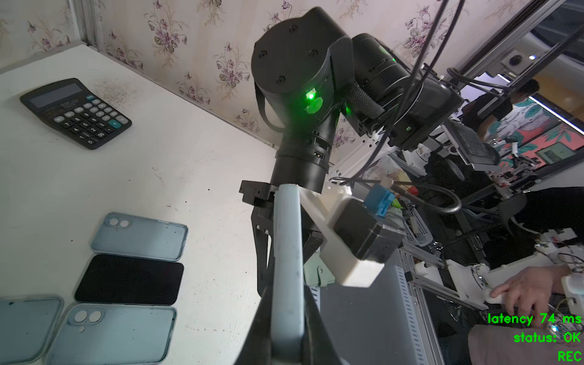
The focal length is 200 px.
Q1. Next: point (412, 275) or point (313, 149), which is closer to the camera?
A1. point (313, 149)

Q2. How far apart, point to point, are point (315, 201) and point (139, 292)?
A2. 378 mm

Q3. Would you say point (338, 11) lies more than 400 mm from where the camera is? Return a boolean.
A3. true

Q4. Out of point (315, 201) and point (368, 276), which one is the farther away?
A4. point (315, 201)

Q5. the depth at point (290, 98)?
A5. 146 mm

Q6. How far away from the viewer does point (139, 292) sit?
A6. 361 mm

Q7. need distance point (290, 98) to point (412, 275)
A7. 832 mm

